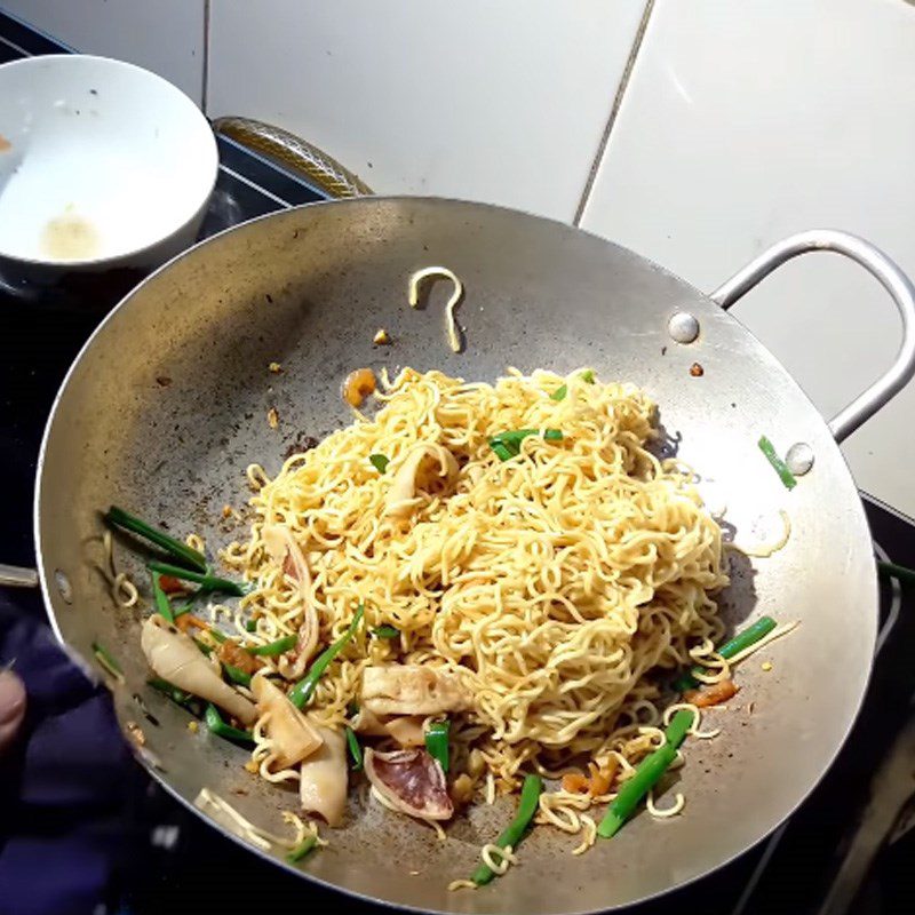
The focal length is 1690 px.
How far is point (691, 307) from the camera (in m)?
0.769
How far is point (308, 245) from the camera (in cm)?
77.8
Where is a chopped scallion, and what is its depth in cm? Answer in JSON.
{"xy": [645, 776], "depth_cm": 69.1}
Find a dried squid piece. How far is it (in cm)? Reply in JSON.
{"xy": [190, 668], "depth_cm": 68.4}
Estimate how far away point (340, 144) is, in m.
0.897
